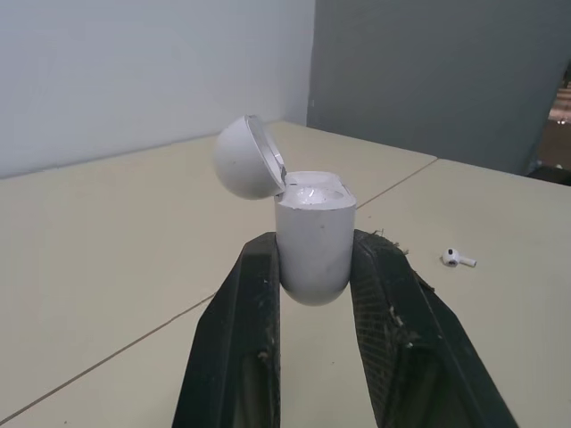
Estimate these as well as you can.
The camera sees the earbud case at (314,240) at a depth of 8.1 cm.
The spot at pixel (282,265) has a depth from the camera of 8.7 cm.
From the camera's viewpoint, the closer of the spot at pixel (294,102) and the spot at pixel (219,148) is the spot at pixel (219,148).
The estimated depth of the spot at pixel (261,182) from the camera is 8.1 cm.
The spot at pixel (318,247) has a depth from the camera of 8.1 cm.
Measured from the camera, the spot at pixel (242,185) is 8.2 cm away.
